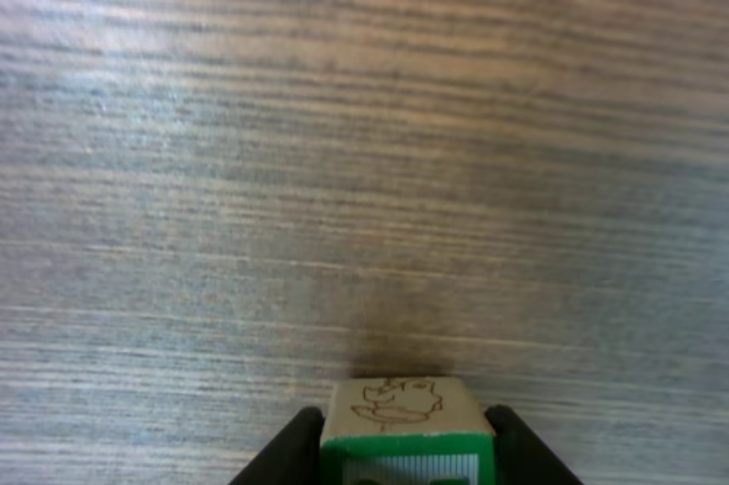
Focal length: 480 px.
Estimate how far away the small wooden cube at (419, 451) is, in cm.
8.0
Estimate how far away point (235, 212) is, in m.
0.101
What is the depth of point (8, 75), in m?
0.093
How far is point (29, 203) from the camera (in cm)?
9.9
